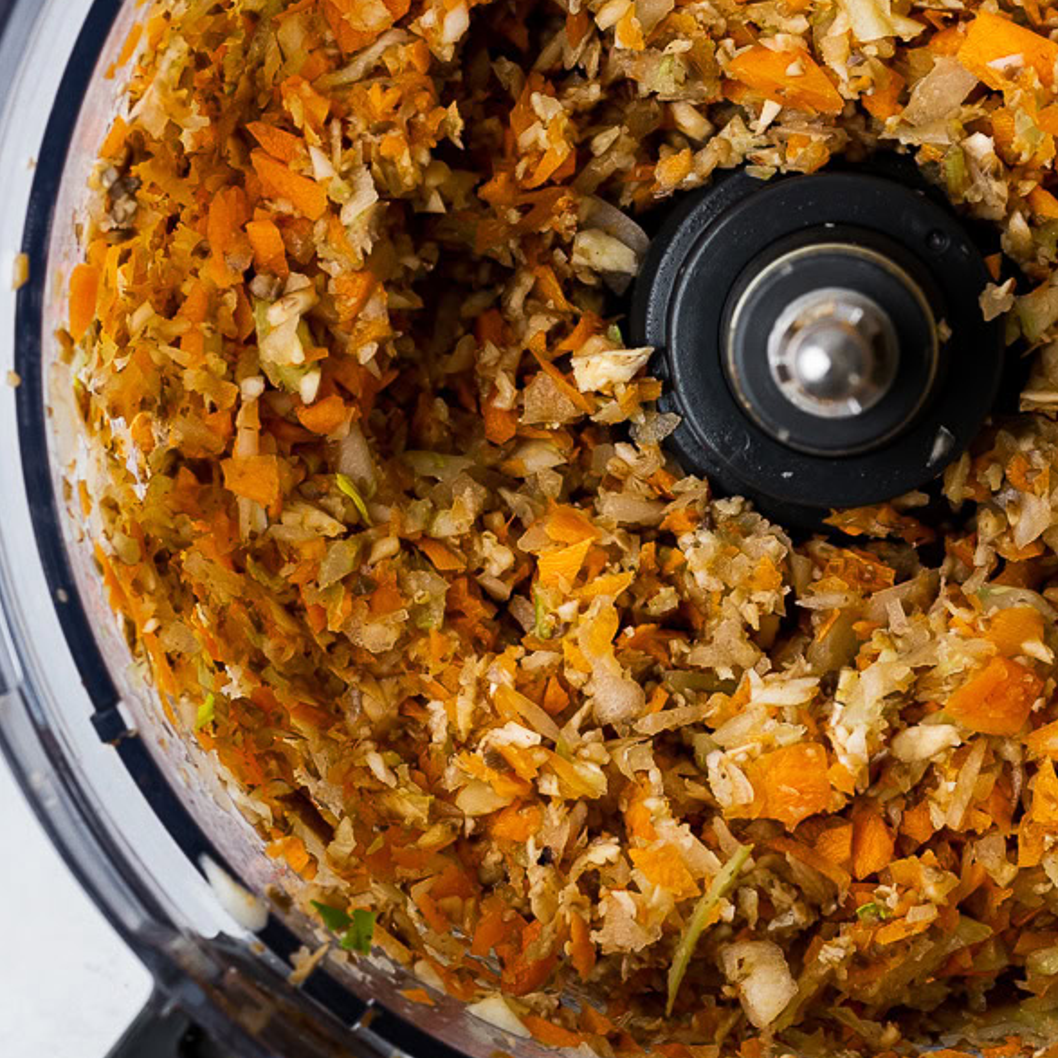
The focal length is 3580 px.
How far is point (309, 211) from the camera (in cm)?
38.5
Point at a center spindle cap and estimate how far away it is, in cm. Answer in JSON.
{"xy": [819, 336], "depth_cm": 37.8}
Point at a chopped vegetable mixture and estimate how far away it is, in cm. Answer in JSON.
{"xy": [956, 646], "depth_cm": 38.9}
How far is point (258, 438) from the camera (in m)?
0.386
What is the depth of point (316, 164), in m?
0.384
